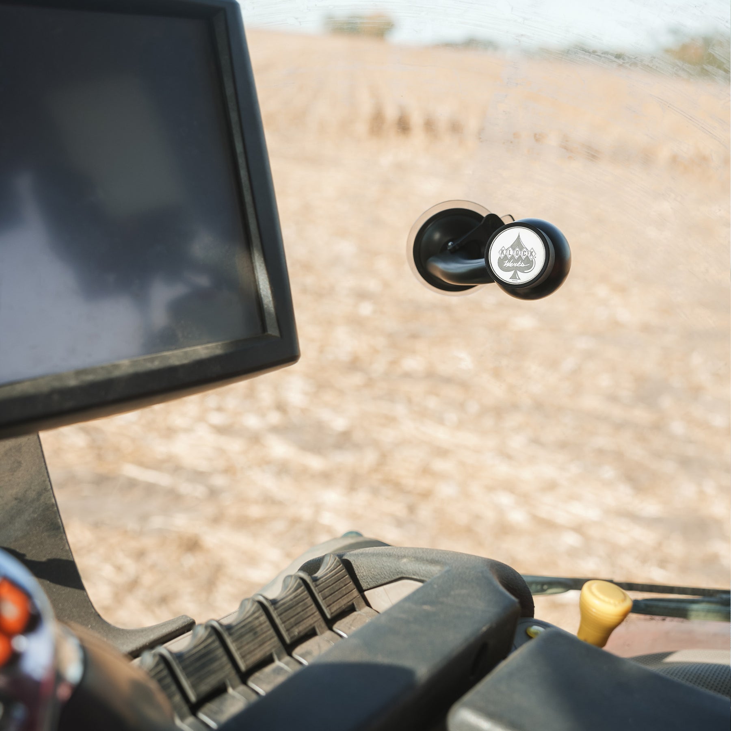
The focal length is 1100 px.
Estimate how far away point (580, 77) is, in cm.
69.6
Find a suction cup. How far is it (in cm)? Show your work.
Pixel: (438, 239)
Opposite edges: (425, 286), (456, 200)
Apparent size = √((456 − 425)² + (286 − 200)²) = 91 px
True size ≈ 6.3 cm
Distance from the camera = focal length × true size / apparent size = 1100 × 6.3 / 91 = 76.2 cm
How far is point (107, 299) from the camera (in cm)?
64.2
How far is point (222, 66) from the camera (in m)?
0.676
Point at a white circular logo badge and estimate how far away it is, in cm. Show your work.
Pixel: (517, 255)
Opposite edges: (500, 281), (532, 231)
Apparent size = √((532 − 500)² + (281 − 231)²) = 59 px
True size ≈ 3.6 cm
Distance from the camera = focal length × true size / apparent size = 1100 × 3.6 / 59 = 67.1 cm
